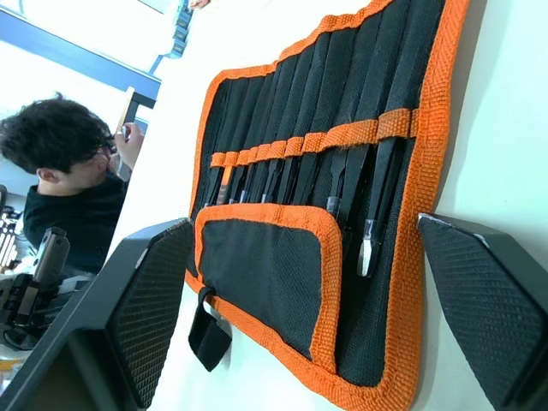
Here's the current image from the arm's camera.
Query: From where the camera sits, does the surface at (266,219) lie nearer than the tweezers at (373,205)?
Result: no
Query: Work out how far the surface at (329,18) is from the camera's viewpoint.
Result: ~0.174 m
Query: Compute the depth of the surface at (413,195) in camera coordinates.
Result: ~0.107 m
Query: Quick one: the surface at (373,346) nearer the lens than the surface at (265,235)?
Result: yes
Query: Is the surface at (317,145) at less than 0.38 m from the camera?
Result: yes
